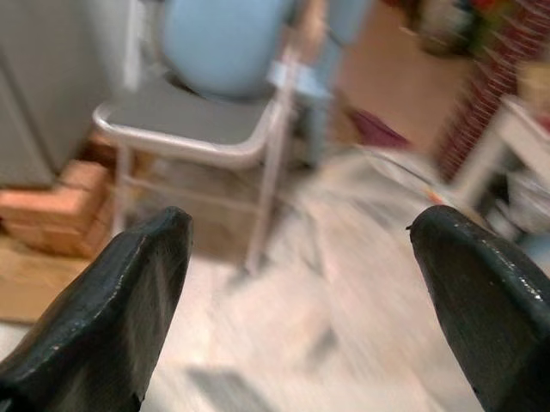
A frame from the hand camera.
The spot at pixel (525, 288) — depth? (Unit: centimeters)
6.3
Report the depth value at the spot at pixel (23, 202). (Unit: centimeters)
81.1
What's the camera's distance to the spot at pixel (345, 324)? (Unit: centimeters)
87.3
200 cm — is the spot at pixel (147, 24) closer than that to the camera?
yes
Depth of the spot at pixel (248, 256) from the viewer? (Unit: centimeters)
97.2
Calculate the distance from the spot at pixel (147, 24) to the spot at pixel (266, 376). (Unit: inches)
34.8
